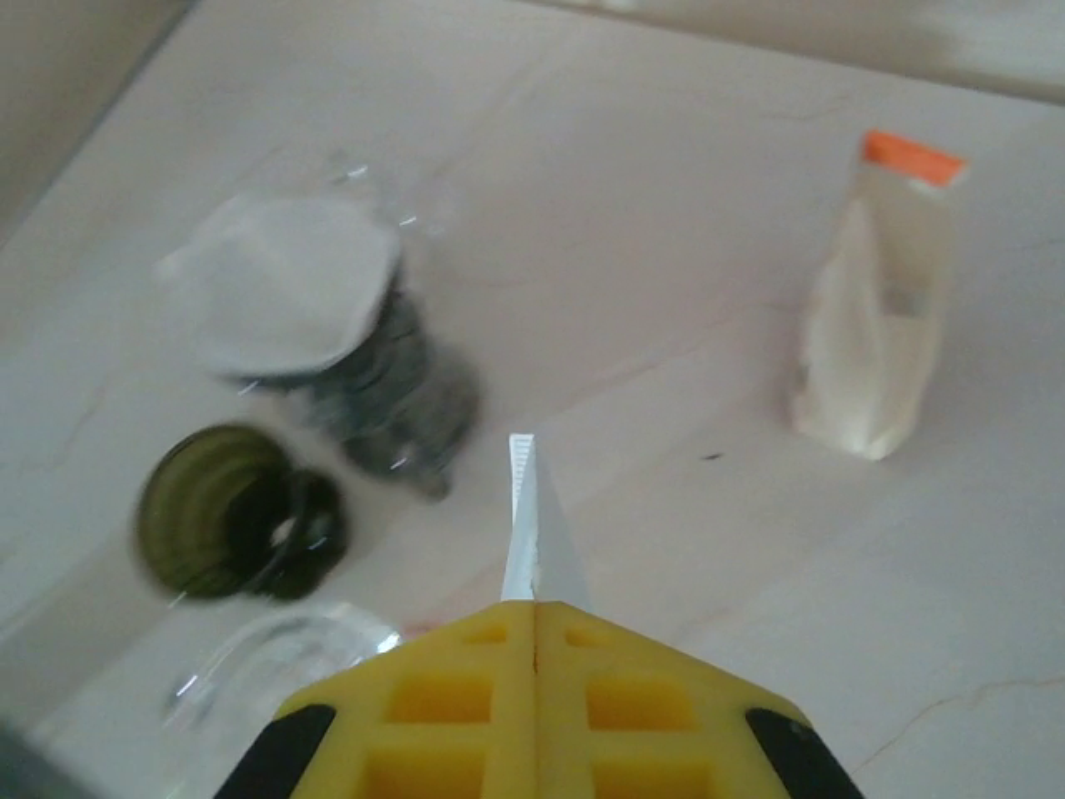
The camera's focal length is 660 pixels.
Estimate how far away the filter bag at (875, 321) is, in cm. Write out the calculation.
Actual size ~ 17.6 cm
Endpoints: (833, 446), (935, 150)
Size in the image = sqrt((935 - 833)**2 + (446 - 150)**2) = 313 px
Depth = focal length * actual size / size in the image = 660 * 17.6 / 313 = 37.1 cm
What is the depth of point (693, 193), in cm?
50.0
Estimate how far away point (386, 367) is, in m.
0.342
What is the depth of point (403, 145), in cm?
56.5
